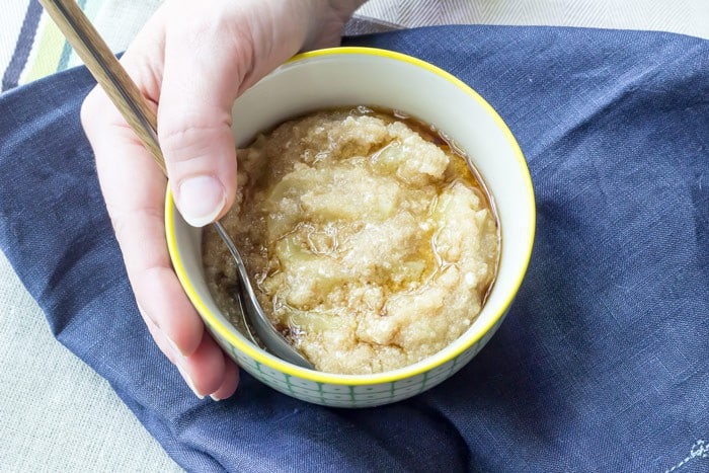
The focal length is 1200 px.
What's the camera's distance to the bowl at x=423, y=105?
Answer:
40.8 centimetres.
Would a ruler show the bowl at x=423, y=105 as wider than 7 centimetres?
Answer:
Yes.
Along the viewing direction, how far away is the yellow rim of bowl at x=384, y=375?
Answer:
35.0 centimetres.
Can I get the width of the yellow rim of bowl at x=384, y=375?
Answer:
10.2 centimetres.
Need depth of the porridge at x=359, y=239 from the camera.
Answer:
38.8 centimetres.
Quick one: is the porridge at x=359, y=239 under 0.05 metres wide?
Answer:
No.
